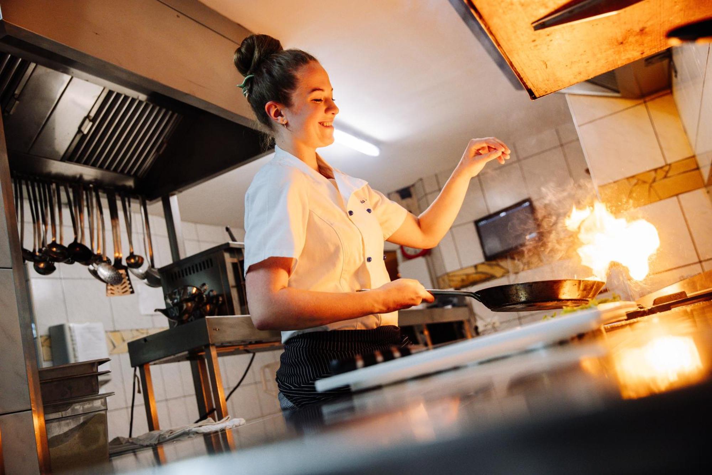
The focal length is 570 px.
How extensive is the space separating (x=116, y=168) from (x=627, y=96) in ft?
8.49

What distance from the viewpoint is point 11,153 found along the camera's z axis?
188cm

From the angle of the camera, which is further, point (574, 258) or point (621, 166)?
point (574, 258)

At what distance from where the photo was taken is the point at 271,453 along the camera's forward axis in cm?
25

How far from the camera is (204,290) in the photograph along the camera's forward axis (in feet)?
7.02

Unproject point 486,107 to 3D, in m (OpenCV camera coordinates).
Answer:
(0.95, -0.95, 4.12)

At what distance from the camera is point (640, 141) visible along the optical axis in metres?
3.09

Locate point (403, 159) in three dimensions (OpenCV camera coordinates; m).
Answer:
(0.40, -0.66, 4.81)

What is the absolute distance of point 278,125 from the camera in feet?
3.94

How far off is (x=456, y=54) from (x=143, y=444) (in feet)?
8.55

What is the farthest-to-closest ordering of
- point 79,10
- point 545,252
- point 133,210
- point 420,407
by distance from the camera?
1. point 545,252
2. point 133,210
3. point 79,10
4. point 420,407

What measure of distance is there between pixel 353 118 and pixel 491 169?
1751 millimetres

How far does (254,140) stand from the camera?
2240 millimetres

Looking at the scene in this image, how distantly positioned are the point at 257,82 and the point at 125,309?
3.32 metres

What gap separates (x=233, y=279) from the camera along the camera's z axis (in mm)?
2133

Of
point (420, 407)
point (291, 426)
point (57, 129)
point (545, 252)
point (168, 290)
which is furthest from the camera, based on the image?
point (545, 252)

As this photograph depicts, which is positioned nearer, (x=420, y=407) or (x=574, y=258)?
(x=420, y=407)

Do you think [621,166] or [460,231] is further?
[460,231]

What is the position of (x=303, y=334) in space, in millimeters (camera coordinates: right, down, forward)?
(-92, 169, 993)

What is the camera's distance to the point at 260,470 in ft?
0.66

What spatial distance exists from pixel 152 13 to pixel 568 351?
183 centimetres

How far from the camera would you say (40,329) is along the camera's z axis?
3.49m

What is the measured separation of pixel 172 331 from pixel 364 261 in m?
1.09
